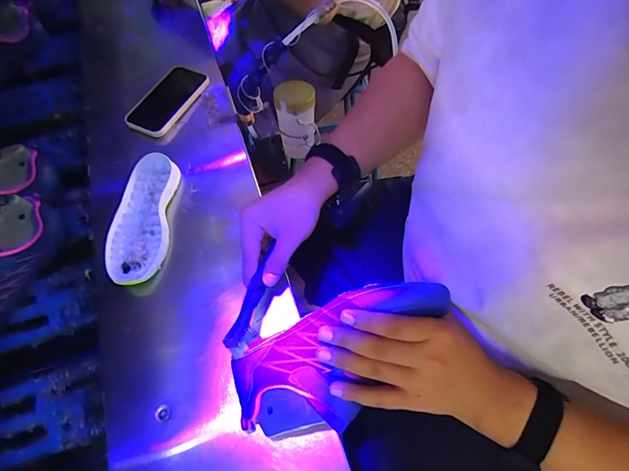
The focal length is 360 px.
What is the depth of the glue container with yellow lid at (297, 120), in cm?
68.9
